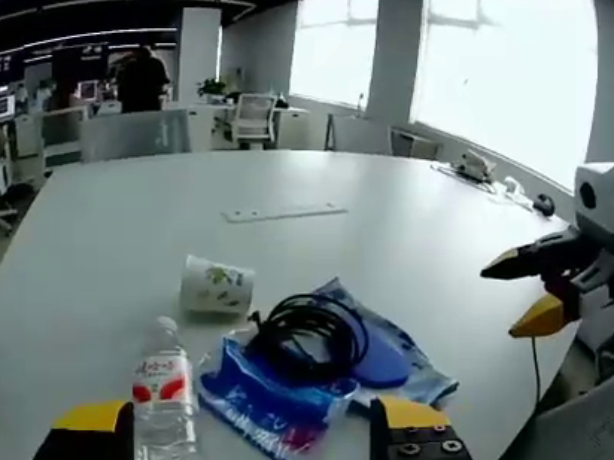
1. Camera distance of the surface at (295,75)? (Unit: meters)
Roughly 4.45 metres.
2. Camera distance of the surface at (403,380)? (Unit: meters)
Roughly 0.30 metres.
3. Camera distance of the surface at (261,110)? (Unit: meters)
Roughly 3.30 metres.
